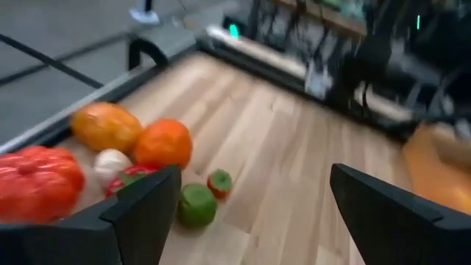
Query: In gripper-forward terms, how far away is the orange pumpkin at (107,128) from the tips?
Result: About 177 mm.
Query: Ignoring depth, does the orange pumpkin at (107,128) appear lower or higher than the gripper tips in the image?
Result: Higher.
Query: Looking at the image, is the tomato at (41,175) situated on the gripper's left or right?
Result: Left.
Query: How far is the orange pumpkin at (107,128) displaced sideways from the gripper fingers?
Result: 169 mm left.
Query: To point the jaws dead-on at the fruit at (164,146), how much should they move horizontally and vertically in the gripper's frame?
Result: 97 mm left; 54 mm down.
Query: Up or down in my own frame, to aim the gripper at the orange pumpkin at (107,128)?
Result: Down.
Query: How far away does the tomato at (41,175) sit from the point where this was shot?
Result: About 221 mm.
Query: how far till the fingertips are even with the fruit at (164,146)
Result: About 165 mm.
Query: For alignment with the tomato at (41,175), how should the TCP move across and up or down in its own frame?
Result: 193 mm left; 56 mm down.
